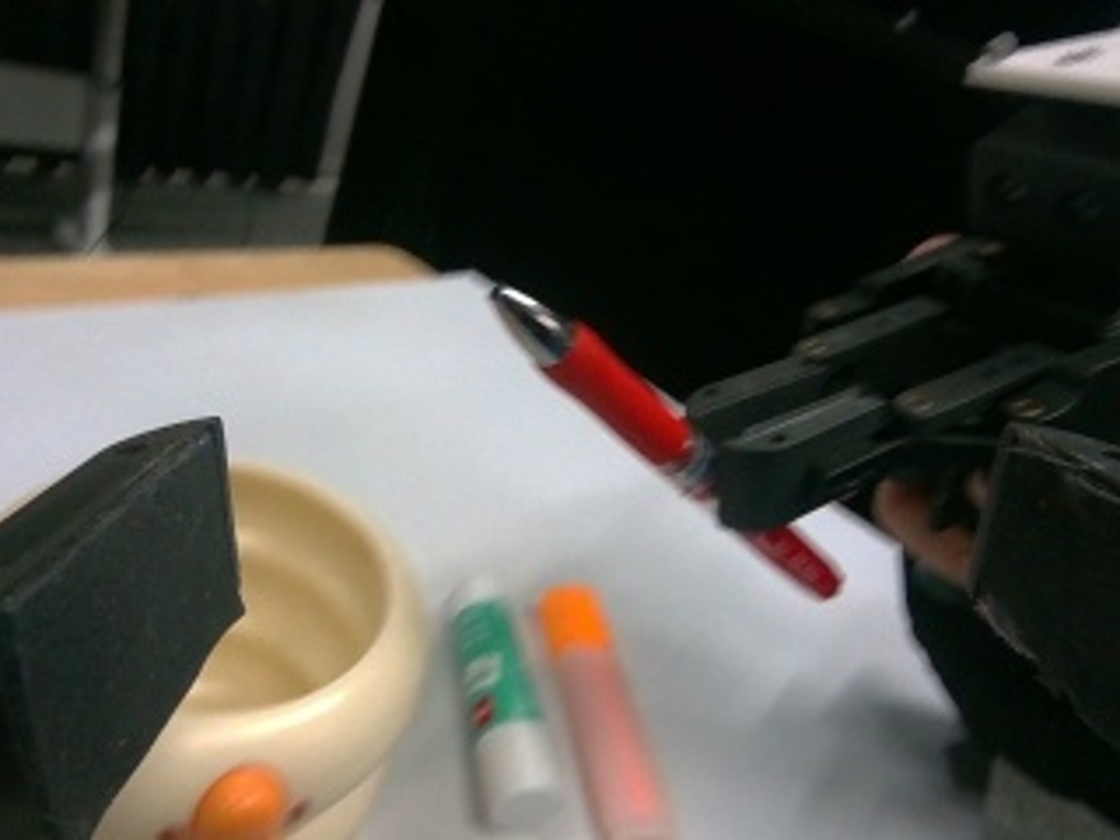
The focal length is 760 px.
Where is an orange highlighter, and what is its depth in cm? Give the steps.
Pixel: (610, 743)
Edge pixels: (571, 727), (634, 706)
Apparent span = sqrt((634 - 571)**2 + (727 - 706)**2) = 66 px
True span ~ 2.6 cm
Depth = focal length * true span / apparent span = 760 * 2.6 / 66 = 29.9 cm
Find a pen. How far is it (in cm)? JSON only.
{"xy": [561, 341], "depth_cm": 13.2}
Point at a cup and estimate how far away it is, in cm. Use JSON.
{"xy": [292, 715], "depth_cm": 14.6}
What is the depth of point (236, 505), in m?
0.21
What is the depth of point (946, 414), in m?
0.17
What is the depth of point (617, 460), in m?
0.50
